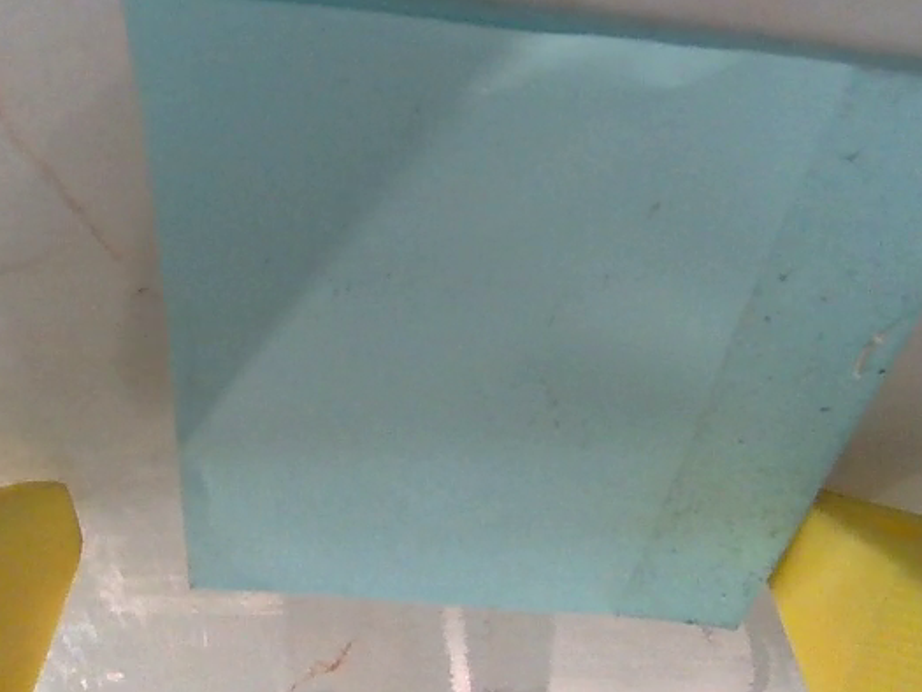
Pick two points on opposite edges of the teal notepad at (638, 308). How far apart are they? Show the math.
Physical size ≈ 7.6 cm
Edges: (163, 275), (910, 328)
Size in pixels = √((910 − 163)² + (328 − 275)²) = 749 px
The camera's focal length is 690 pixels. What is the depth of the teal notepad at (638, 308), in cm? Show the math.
Depth = focal length × physical size ÷ size in pixels = 690 × 7.6 ÷ 749 = 7.0 cm
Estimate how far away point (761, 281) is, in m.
0.068
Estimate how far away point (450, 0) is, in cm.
6.1
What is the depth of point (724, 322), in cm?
7.1
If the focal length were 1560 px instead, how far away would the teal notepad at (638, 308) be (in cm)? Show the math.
Depth = focal length × physical size ÷ size in pixels = 1560 × 7.6 ÷ 749 = 15.8 cm
